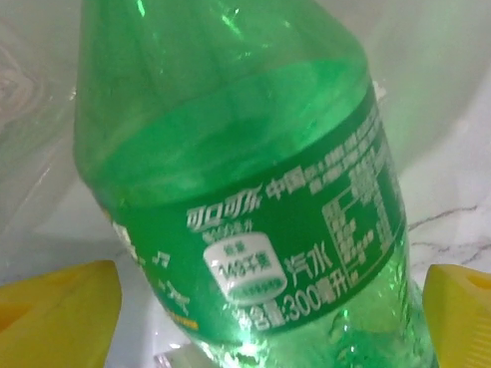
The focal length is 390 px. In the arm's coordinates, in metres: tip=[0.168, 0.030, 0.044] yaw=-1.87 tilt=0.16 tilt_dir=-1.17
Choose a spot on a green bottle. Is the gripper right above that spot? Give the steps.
Green bottle: pixel (234, 156)
Going straight down, the gripper lands at: (272, 283)
Error right in the picture ≈ -0.008 m
Error up in the picture ≈ 0.040 m
Picture right, in the arm's axes = (cos(yaw), sin(yaw)) = (cos(-1.87), sin(-1.87)) = (-0.295, -0.956)
Picture up, in the arm's axes = (-sin(yaw), cos(yaw)) = (0.956, -0.295)
Move = error right · picture right + error up · picture up = -0.008 · (-0.295, -0.956) + 0.040 · (0.956, -0.295) = (0.041, -0.004) m
Target = tip + move = (0.168, 0.030) + (0.041, -0.004) = (0.209, 0.026) m
Distance to move = √(0.041² + (-0.004)²) = 0.041 m
Lined up (within 0.02 m)? 0.041 ≥ 0.02, so no
